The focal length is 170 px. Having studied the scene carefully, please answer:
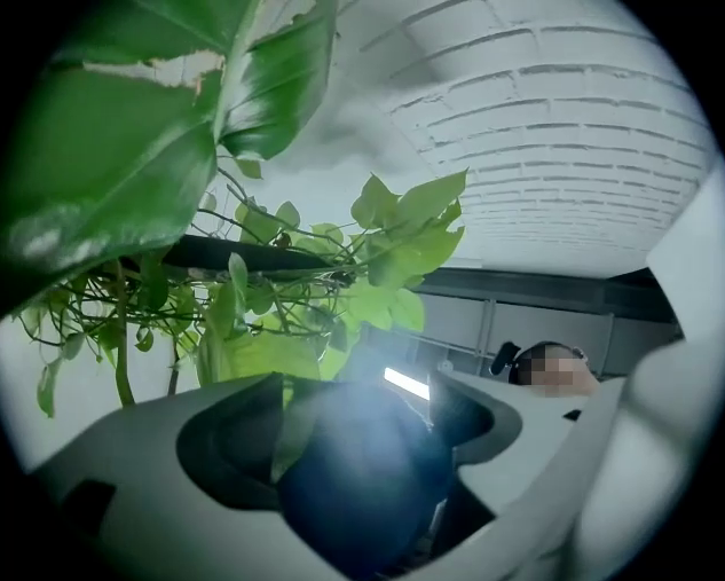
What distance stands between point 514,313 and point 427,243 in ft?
6.49

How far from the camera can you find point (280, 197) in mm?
654

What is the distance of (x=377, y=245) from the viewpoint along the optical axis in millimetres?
300

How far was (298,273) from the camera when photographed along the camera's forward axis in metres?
0.35

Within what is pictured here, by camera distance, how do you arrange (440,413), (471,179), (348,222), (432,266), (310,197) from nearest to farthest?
(440,413) < (432,266) < (471,179) < (310,197) < (348,222)

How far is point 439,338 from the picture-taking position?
2039mm

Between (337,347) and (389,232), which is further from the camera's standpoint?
(337,347)

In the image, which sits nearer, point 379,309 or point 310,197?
point 379,309

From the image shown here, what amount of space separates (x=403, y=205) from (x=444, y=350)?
2435 mm

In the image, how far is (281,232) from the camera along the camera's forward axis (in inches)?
15.65

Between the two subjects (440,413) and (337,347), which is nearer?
(440,413)

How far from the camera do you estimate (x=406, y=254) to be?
10.40 inches

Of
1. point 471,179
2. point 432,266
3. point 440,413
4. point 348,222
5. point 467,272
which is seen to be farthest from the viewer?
point 467,272

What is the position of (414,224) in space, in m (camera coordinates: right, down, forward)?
(0.097, -0.125, 0.305)

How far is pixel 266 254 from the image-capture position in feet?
1.07

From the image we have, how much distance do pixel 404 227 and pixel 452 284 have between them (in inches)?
92.16

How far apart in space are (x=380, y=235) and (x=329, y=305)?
290 mm

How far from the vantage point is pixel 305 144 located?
14.19 inches

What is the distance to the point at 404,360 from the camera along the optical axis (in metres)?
2.72

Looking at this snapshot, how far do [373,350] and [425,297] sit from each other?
1.55 m

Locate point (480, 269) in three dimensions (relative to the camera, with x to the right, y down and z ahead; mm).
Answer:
(1591, -278, 2067)

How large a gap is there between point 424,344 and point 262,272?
2.61 meters

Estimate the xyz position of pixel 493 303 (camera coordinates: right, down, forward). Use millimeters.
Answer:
(1429, 138, 1634)
